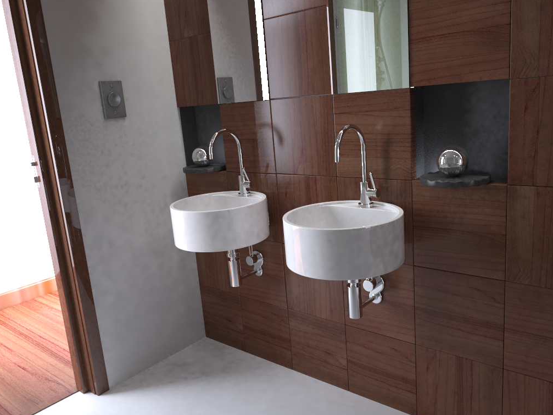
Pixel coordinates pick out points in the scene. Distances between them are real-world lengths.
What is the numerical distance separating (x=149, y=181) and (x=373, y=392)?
1409 millimetres

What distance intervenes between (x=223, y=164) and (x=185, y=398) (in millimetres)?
1106

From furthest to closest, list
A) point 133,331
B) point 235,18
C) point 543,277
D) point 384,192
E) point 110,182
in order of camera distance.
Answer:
point 133,331
point 110,182
point 235,18
point 384,192
point 543,277

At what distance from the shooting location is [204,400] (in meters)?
2.16

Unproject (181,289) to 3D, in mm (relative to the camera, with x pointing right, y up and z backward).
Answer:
(-504, -435, -2584)

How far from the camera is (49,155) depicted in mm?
2035

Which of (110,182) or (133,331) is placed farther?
(133,331)

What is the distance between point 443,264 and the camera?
5.61 feet

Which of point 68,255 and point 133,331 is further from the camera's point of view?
point 133,331

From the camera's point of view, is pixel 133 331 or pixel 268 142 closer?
pixel 268 142

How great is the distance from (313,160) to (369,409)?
105 cm

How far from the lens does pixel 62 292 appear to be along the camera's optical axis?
218 cm

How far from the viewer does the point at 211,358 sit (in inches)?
98.7

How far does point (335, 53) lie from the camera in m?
1.80

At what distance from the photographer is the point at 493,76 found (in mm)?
1474

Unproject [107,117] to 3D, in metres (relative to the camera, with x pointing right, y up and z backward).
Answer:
(-0.75, 0.40, -2.17)

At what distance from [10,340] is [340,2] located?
104 inches

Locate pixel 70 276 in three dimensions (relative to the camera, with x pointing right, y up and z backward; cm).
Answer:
(-92, -31, -217)

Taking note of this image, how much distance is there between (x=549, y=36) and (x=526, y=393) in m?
1.13

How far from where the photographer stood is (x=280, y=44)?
6.43 feet

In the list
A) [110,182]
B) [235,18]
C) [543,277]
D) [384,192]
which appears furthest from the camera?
[110,182]

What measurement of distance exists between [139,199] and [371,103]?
1212 mm

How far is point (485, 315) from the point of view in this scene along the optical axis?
5.42 feet
